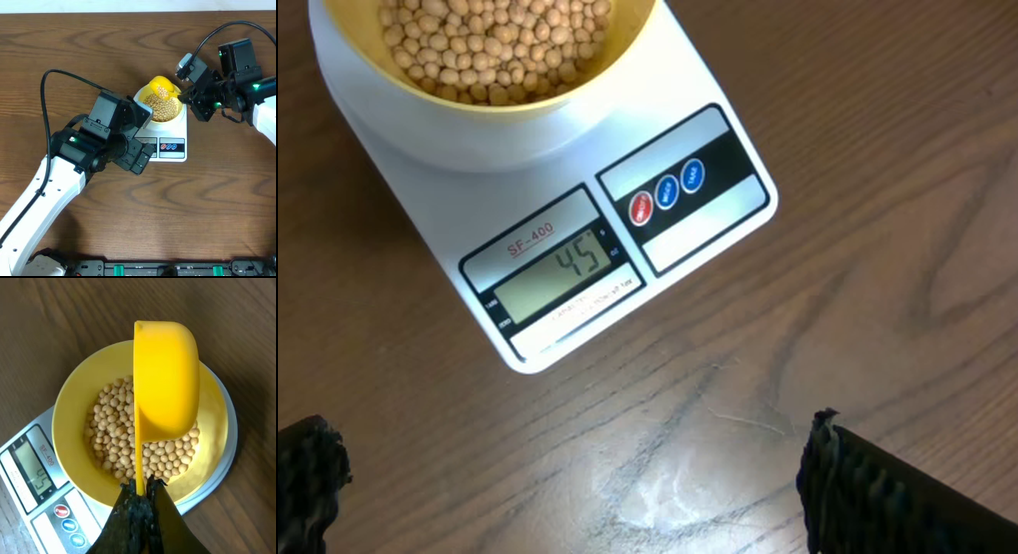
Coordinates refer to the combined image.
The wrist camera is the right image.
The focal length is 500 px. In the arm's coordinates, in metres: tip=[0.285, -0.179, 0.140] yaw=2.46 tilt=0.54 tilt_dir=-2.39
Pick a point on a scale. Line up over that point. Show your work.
Scale: pixel (697, 184)
Where the gripper would land: (549, 369)
Error right in the image ≈ 0.067 m
Error up in the image ≈ 0.088 m
Image right, in the arm's axes = (cos(yaw), sin(yaw)) = (cos(2.46), sin(2.46)) = (-0.777, 0.630)
Image up, in the arm's axes = (-sin(yaw), cos(yaw)) = (-0.630, -0.777)
Move = error right * image right + error up * image up = 0.067 * (-0.777, 0.630) + 0.088 * (-0.630, -0.777) = (-0.107, -0.026) m
New position = tip + move = (0.285, -0.179) + (-0.107, -0.026) = (0.178, -0.205) m
Distance to move = sqrt((-0.107)^2 + (-0.026)^2) = 0.110 m
Lined up to begin with (within 0.02 m)? 0.110 >= 0.02, so no
